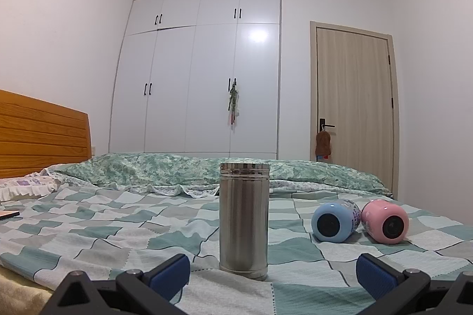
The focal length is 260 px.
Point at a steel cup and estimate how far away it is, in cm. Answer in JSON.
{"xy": [244, 220], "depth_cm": 30.7}
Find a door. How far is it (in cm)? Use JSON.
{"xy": [355, 108], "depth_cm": 238.2}
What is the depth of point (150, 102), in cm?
226.9
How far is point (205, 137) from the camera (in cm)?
233.1
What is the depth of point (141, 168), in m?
1.253
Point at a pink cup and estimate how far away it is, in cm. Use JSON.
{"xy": [386, 222], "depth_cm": 46.6}
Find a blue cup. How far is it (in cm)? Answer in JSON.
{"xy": [333, 220], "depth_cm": 48.1}
